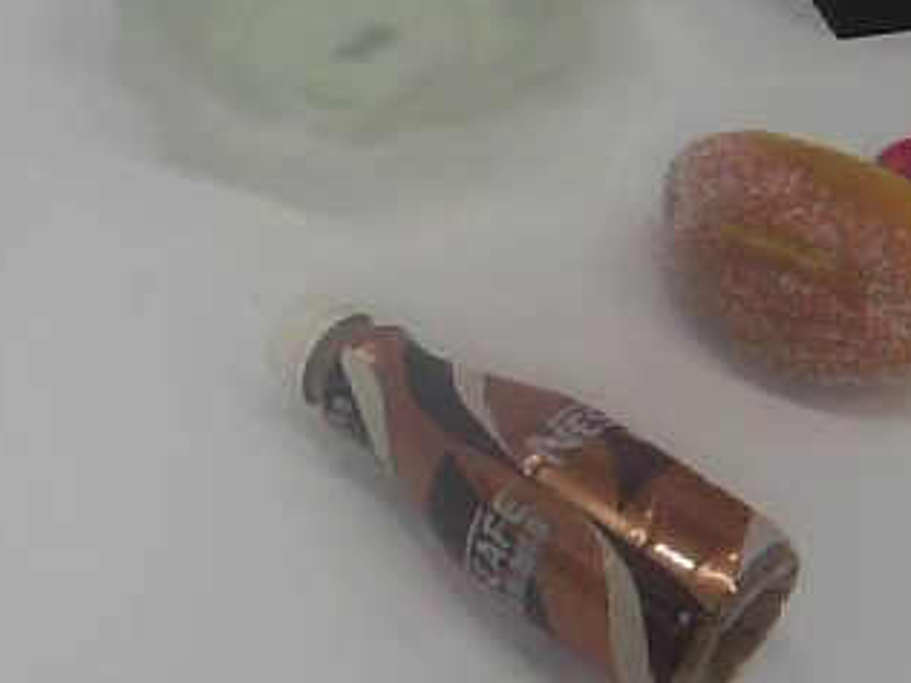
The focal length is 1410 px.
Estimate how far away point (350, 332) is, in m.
0.423
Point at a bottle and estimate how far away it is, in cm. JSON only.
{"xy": [578, 523], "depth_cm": 36.0}
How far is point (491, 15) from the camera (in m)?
0.587
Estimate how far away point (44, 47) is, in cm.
58.5
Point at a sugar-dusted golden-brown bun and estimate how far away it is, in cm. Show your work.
Position in the image: (820, 263)
Opposite edges: (806, 374), (865, 163)
Size in the image = √((865 - 806)² + (374 - 163)²) = 219 px
Physical size ≈ 6.6 cm
Depth = focal length · physical size / size in the image = 1410 · 6.6 / 219 = 42.5 cm
